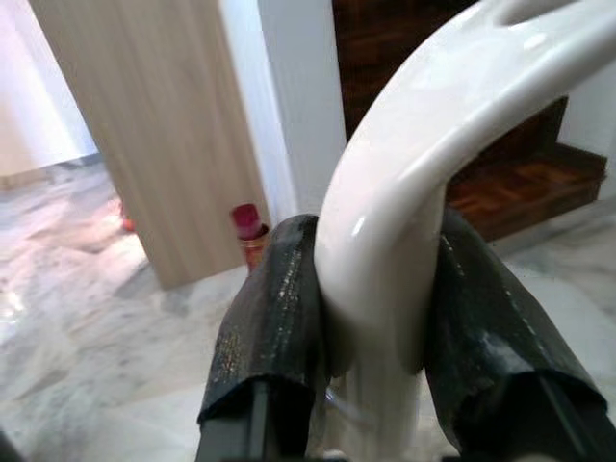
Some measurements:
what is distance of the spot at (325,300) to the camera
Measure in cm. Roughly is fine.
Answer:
7 centimeters
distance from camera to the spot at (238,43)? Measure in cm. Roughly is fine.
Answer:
96 centimeters
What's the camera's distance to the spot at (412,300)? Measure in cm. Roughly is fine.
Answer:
6 centimeters
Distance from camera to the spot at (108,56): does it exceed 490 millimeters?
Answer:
yes
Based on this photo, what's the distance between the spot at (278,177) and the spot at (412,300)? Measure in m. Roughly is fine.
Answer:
0.97 meters
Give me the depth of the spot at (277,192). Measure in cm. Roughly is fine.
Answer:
108 centimeters
